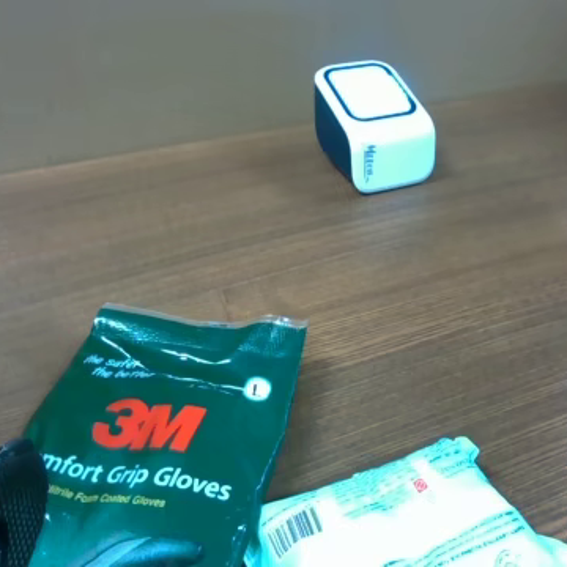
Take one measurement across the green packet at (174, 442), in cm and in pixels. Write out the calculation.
Actual size ≈ 13.2 cm
Edge pixels: (25, 432), (277, 450)
Size in the image = √((277 − 25)² + (450 − 432)²) = 253 px
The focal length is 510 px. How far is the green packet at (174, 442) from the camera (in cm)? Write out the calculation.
Depth = focal length × actual size / size in the image = 510 × 13.2 / 253 = 26.6 cm
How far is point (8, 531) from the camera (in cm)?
8.3
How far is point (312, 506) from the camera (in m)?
0.220
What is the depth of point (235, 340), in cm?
30.4
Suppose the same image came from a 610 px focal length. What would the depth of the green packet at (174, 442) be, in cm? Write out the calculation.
Depth = focal length × actual size / size in the image = 610 × 13.2 / 253 = 31.8 cm
